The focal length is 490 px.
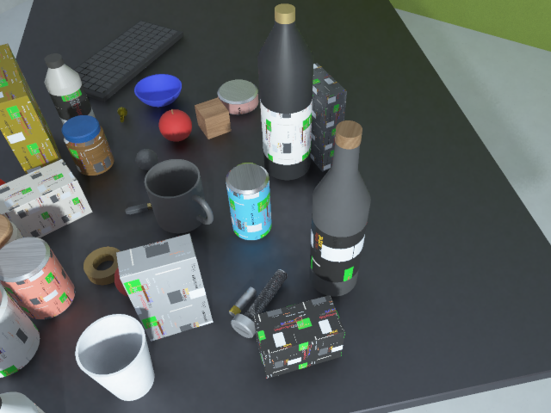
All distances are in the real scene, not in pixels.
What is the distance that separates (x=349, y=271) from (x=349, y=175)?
0.182 meters

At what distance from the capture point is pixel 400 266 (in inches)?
30.96

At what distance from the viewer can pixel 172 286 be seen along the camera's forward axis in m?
0.636

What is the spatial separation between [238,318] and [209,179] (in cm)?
31.9

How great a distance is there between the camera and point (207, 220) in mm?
811

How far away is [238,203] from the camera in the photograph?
0.760m

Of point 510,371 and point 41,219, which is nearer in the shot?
point 510,371

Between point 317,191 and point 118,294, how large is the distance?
0.360 metres

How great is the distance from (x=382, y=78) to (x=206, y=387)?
2.561ft

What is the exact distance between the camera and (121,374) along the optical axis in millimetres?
581

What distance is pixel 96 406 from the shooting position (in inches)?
26.00

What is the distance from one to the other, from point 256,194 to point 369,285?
228 millimetres

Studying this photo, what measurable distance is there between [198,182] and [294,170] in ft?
0.630

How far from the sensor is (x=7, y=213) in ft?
2.563

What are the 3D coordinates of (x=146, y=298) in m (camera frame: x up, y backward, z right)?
(-0.118, -0.639, -0.163)

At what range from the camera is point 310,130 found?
866 mm

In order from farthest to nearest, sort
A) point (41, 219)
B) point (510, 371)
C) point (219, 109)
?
1. point (219, 109)
2. point (41, 219)
3. point (510, 371)

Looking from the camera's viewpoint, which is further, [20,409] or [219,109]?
[219,109]

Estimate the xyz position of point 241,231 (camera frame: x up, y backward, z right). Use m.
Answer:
(-0.040, -0.812, -0.055)

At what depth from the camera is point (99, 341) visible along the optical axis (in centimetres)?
63.6

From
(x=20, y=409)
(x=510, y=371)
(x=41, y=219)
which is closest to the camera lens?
(x=20, y=409)

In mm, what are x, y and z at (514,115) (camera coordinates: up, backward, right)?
(417, -2206, 1096)
